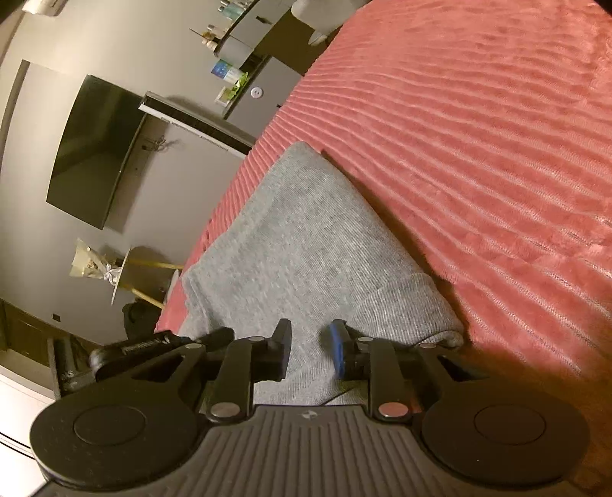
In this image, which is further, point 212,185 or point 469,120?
point 212,185

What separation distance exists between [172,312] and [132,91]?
156.7 cm

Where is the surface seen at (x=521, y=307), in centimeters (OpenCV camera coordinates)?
(9.4, 2.1, 10.2)

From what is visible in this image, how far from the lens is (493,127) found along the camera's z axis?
14.0 centimetres

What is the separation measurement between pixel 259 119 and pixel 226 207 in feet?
3.299

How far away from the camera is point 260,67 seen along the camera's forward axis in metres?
1.181

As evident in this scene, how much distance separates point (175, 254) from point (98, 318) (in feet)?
4.015

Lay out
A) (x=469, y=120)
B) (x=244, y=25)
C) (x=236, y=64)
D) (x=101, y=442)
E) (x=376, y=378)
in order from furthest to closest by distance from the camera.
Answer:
(x=236, y=64), (x=244, y=25), (x=469, y=120), (x=376, y=378), (x=101, y=442)

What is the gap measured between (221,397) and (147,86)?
1.957 m

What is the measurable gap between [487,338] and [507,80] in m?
0.172

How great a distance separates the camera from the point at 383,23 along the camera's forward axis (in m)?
0.305

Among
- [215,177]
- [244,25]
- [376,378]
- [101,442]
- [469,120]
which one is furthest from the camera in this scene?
[215,177]

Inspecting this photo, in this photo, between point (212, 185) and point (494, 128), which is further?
point (212, 185)

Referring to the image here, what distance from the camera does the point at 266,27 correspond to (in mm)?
1036

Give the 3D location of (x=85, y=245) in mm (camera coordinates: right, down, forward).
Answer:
(-1703, -112, 1665)

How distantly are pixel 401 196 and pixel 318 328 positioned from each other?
0.106 metres

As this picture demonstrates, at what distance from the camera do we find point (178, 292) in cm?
65.2

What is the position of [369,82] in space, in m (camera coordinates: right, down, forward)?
(0.066, -0.202, 0.276)

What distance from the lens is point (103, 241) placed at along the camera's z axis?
6.169 feet

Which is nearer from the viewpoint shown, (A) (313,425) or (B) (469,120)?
(A) (313,425)

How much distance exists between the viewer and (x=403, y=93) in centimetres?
22.4

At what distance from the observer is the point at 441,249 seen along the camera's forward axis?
150mm

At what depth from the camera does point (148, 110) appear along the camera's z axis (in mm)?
1255
